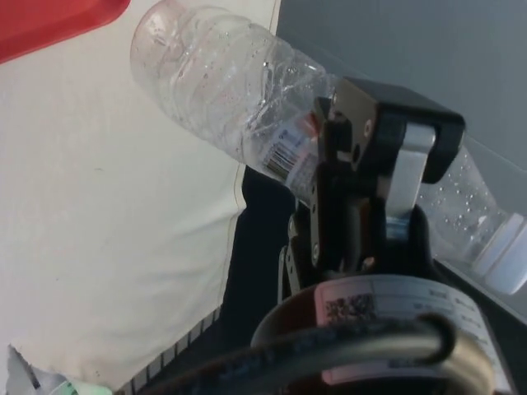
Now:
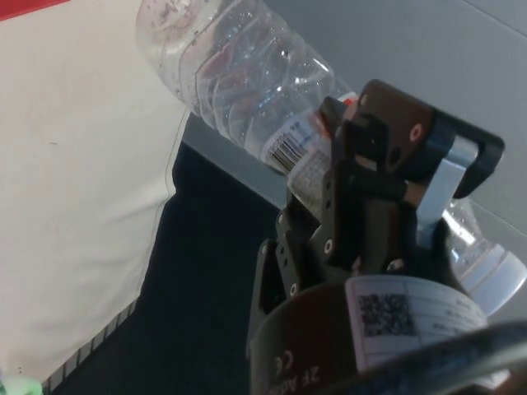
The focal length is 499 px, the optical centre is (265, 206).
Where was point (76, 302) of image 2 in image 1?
[150, 311]
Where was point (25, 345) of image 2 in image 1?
[99, 351]
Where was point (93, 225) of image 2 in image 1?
[158, 241]
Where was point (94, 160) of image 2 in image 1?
[148, 180]
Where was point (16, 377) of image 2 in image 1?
[87, 382]
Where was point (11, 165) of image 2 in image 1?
[56, 191]
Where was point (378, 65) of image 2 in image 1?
[484, 62]
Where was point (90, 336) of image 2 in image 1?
[171, 341]
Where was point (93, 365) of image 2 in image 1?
[177, 368]
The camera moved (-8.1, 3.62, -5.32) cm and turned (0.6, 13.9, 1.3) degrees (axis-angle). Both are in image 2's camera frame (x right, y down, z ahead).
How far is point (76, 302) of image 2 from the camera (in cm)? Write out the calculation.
Same point in image 1: (150, 311)
Lens distortion: small
With the camera's turn undone = (150, 311) rotated by (-0.6, -13.9, -1.3) degrees = (14, 331)
Parallax in x = 14 - 76 = -62 px
Pixels from centre = 14 - 265 = -251 px
Depth = (focal length × move right - pixels from centre × move ahead) / parallax = (499 × (-8.1) - (-251) × (-5.32)) / (-62) = (-4041.9 - 1335.32) / (-62) = -5377.22 / (-62) = 86.7 cm
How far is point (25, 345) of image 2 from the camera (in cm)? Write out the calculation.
Same point in image 1: (99, 351)
Lens distortion: small
With the camera's turn undone = (99, 351) rotated by (-0.6, -13.9, -1.3) degrees = (-47, 380)
Parallax in x = -47 - 25 = -72 px
Pixels from centre = -47 - 265 = -312 px
Depth = (focal length × move right - pixels from centre × move ahead) / parallax = (499 × (-8.1) - (-312) × (-5.32)) / (-72) = (-4041.9 - 1659.84) / (-72) = -5701.74 / (-72) = 79.2 cm
